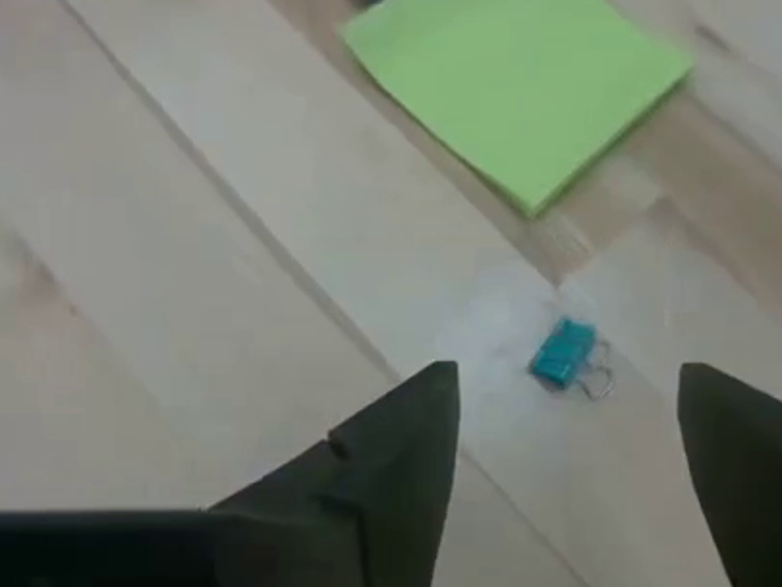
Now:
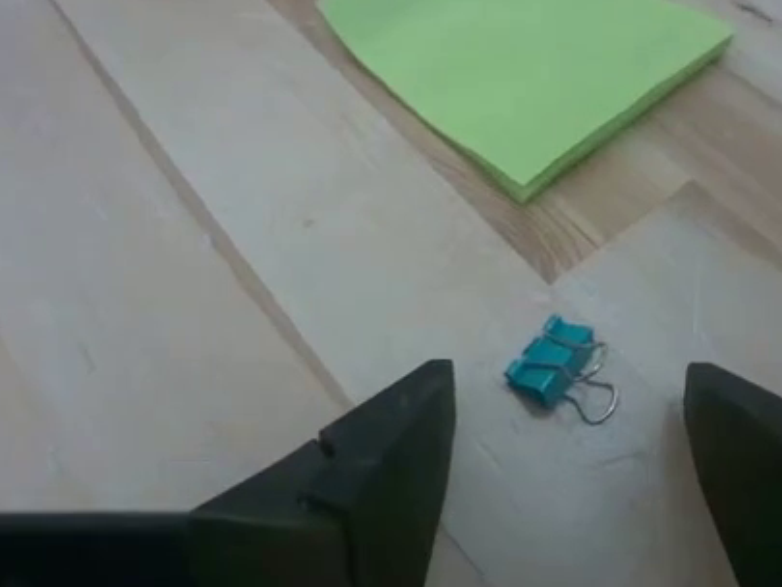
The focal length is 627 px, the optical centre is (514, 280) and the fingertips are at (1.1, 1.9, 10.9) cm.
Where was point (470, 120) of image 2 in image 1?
[485, 146]
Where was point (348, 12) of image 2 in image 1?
[369, 41]
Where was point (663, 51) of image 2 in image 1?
[638, 82]
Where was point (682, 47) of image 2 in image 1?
[653, 78]
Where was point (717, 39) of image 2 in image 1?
[681, 71]
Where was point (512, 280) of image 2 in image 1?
[524, 284]
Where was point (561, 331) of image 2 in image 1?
[571, 331]
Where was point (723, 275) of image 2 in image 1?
[688, 278]
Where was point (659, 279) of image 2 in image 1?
[640, 282]
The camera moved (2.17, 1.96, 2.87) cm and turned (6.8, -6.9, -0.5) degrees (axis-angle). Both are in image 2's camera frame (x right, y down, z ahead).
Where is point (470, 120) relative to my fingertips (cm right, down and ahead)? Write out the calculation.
In image 1: (485, 146)
Lens distortion: small
Corrected for the turn = (485, 146) rotated by (-6.8, 6.9, 0.5) degrees = (561, 222)
Disparity in y = 222 - 120 = 102 px
Pixels from centre = 222 - 280 = -58 px
Depth = (focal length * move down - pixels from centre * move ahead) / disparity = (627 * 1.96 - (-58) * 2.87) / 102 = (1228.92 - (-166.46)) / 102 = 1395.38 / 102 = 13.7 cm
Right of the camera = (x - centre x) * depth / focal length = (470 - 514) * 13.7 / 627 = -1.0 cm
Down from the camera = (y - centre y) * depth / focal length = (120 - 280) * 13.7 / 627 = -3.5 cm
From the fingertips = (right, down, depth) - fingertips = (-1.0, -3.5, 13.7) - (1.1, 1.9, 10.9) = (-2.1, -5.4, 2.8) cm
Would closing now pinch that exact spot? no
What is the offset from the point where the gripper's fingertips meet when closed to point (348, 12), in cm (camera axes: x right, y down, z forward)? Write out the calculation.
In image 1: (369, 41)
Lens distortion: small
Corrected for the turn = (369, 41) rotated by (-6.8, 6.9, 0.5) degrees = (452, 126)
Disparity in y = 126 - 12 = 114 px
Pixels from centre = 126 - 280 = -154 px
Depth = (focal length * move down - pixels from centre * move ahead) / disparity = (627 * 1.96 - (-154) * 2.87) / 114 = (1228.92 - (-441.98)) / 114 = 1670.9 / 114 = 14.7 cm
Right of the camera = (x - centre x) * depth / focal length = (348 - 514) * 14.7 / 627 = -3.9 cm
Down from the camera = (y - centre y) * depth / focal length = (12 - 280) * 14.7 / 627 = -6.3 cm
From the fingertips = (right, down, depth) - fingertips = (-3.9, -6.3, 14.7) - (1.1, 1.9, 10.9) = (-5.0, -8.2, 3.8) cm
Would closing now pinch that exact spot? no
